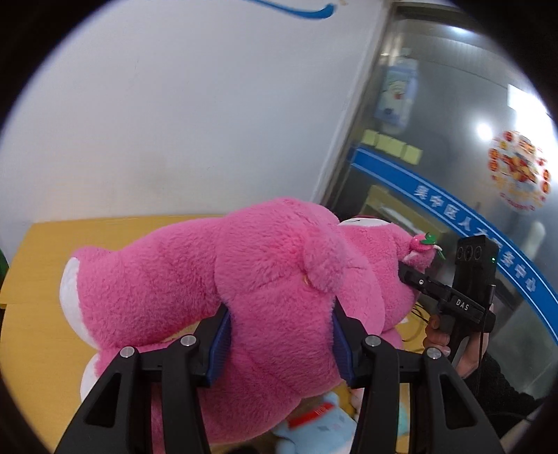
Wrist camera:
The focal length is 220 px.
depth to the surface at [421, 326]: 0.645 meters
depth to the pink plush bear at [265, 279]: 0.103 meters
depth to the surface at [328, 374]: 0.094 meters
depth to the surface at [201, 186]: 0.763 meters
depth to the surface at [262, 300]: 0.101 meters
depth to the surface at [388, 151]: 0.826 meters
